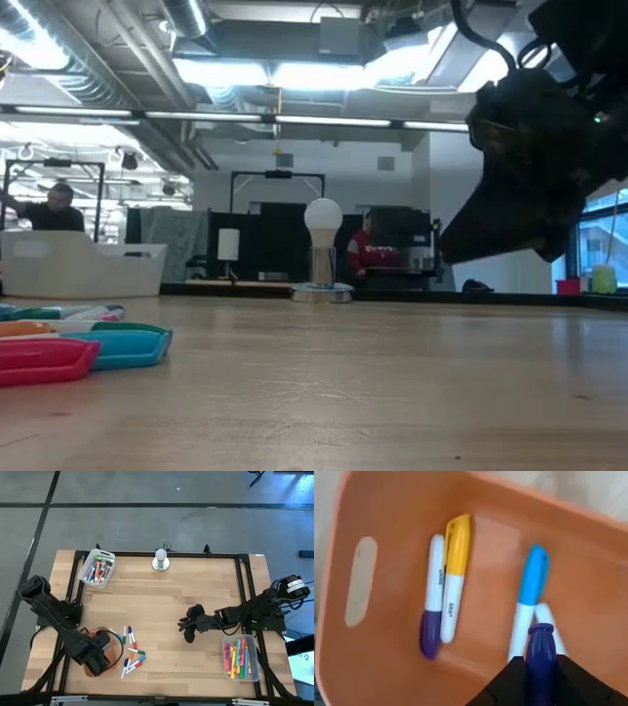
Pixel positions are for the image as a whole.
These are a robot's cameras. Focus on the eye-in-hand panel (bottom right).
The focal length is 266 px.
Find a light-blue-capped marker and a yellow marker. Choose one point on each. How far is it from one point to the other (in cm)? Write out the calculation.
Light-blue-capped marker: pixel (527, 594), depth ≈ 17.9 cm
Yellow marker: pixel (455, 575), depth ≈ 18.7 cm
Gap across the image ≈ 5.2 cm
Depth gap = 18.7 - 17.9 = 0.8 cm
Distance = √(gap across the image² + depth gap²) = √(5.2² + 0.8²) = 5.3 cm
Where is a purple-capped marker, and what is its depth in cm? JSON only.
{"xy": [432, 594], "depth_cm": 19.2}
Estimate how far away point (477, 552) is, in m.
0.19
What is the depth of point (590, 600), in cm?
19.1
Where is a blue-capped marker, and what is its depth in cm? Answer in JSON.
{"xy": [539, 675], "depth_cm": 9.4}
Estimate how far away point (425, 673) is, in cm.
20.3
